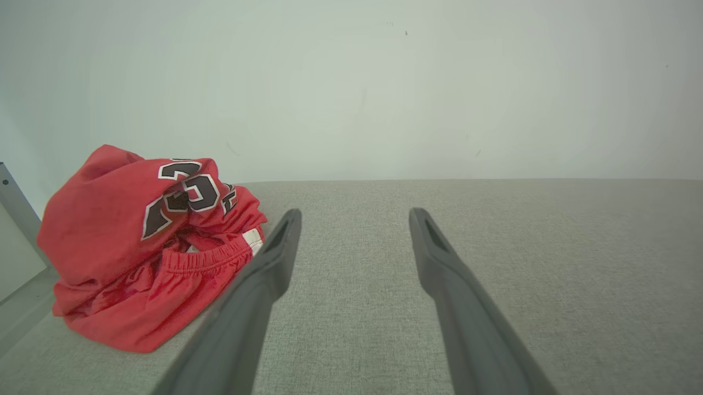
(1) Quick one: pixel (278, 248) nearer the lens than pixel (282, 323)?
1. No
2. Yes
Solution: 2. Yes
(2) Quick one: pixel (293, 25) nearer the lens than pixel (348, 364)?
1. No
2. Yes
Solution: 1. No
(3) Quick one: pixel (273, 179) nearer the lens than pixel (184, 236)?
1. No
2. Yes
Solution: 1. No
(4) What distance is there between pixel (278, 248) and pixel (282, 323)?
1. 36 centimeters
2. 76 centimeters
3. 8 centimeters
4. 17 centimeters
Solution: 4. 17 centimeters
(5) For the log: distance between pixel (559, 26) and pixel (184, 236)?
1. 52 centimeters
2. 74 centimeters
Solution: 2. 74 centimeters
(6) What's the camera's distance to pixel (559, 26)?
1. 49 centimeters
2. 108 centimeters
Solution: 1. 49 centimeters
